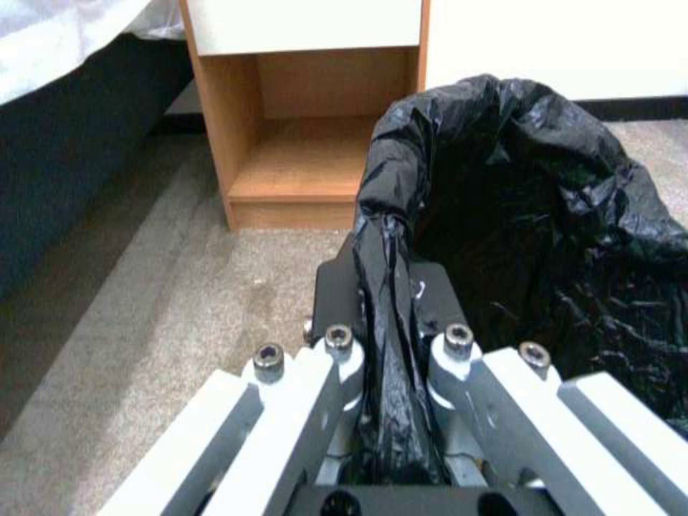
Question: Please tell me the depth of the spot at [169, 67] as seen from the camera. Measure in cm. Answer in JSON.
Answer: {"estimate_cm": 68.6}

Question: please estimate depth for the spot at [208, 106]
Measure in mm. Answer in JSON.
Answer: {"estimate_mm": 633}

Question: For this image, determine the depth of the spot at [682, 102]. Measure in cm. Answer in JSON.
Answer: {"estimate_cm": 93.9}

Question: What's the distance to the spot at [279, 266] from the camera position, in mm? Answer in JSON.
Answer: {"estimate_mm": 689}

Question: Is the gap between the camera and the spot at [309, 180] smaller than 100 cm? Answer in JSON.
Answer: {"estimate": true}

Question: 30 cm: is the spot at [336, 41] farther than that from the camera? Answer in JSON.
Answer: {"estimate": true}

